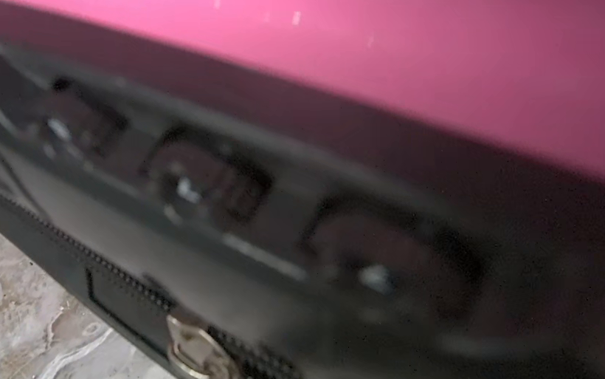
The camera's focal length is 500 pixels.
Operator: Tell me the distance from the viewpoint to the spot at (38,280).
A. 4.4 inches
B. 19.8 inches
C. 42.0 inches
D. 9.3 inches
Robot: D
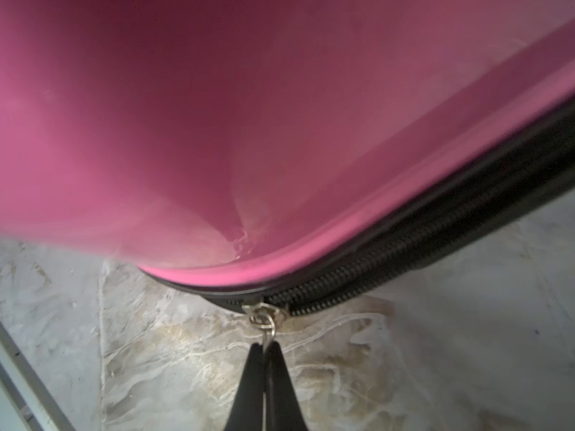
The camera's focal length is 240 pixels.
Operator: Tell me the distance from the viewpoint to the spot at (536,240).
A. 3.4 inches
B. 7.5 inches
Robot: B
